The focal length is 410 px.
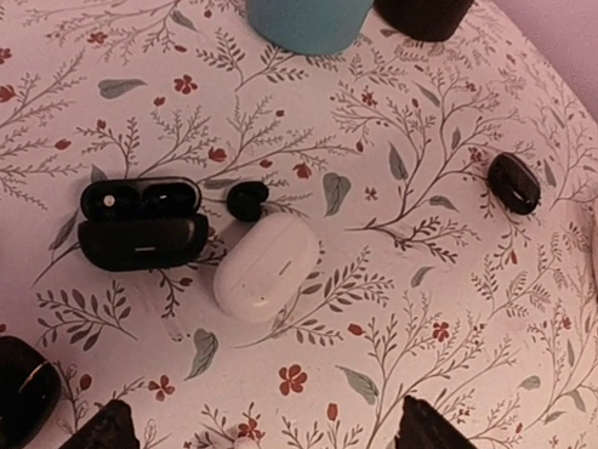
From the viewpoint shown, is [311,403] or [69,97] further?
[69,97]

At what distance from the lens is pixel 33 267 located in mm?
187

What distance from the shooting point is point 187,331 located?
7.99 inches

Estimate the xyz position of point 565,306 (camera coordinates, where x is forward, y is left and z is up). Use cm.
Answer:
(30.2, -23.0, -7.1)

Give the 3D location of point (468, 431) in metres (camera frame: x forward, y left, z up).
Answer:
(0.230, -0.111, -0.133)

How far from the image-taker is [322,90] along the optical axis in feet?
0.991

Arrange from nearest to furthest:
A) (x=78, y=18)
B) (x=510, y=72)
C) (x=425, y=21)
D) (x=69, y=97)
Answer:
(x=69, y=97) → (x=78, y=18) → (x=425, y=21) → (x=510, y=72)

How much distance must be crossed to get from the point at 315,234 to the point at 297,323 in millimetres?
56

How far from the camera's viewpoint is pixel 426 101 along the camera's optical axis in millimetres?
339

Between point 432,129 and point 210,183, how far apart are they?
7.57 inches

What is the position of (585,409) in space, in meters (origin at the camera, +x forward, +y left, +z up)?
(0.269, -0.243, -0.155)

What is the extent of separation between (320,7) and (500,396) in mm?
297

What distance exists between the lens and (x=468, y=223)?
0.297m

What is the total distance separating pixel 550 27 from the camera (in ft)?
1.619

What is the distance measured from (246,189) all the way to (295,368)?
10.5 cm

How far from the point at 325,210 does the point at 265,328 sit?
0.084 metres

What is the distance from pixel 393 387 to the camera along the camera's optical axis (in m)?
0.227

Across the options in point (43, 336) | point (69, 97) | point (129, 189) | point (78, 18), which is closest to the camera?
point (43, 336)

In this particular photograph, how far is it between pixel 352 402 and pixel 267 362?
54 mm

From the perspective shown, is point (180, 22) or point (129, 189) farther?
point (180, 22)

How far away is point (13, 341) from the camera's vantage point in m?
0.155

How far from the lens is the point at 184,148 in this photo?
24.5 cm
